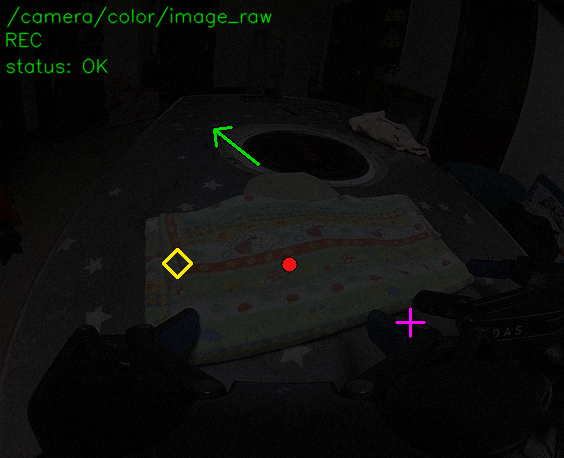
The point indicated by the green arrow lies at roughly 51.3 cm from the camera.
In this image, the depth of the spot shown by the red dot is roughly 21.1 cm.
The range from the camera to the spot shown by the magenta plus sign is 20.1 cm.
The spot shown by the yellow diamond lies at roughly 20.0 cm from the camera.
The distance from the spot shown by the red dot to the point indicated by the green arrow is 43.4 cm.
